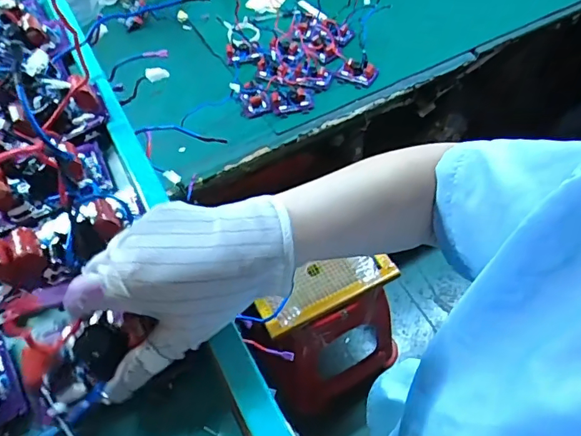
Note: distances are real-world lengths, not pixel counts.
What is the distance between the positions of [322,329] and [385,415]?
58.1 cm

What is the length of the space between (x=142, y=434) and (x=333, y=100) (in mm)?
1009

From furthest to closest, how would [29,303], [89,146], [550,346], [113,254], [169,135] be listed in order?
[169,135], [89,146], [29,303], [113,254], [550,346]

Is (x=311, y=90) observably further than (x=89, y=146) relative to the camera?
Yes

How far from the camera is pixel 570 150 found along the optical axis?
0.980ft

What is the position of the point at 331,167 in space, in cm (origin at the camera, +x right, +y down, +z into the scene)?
(11.3, -13.7, 132.5)

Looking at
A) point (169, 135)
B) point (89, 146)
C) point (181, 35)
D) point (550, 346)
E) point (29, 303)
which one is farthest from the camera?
point (181, 35)

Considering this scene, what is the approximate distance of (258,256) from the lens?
11.53 inches

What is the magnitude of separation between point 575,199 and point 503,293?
6.8cm

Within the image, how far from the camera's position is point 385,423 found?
1.867ft

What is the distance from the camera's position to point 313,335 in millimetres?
1146

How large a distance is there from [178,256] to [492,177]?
222 millimetres

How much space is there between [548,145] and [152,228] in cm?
26.6

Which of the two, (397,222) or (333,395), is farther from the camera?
(333,395)

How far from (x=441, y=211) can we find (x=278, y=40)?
1.037 m

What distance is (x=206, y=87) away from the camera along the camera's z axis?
3.901ft

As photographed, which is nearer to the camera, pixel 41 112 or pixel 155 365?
pixel 155 365

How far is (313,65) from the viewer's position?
1.242 m

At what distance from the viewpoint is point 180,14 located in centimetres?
155.0

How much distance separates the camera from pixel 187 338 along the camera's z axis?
0.293m

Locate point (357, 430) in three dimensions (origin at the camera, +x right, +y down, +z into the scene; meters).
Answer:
(0.200, 0.631, 1.408)

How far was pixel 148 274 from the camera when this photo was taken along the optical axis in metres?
0.279

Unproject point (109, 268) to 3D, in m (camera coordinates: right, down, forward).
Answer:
(-0.105, 0.030, 0.284)
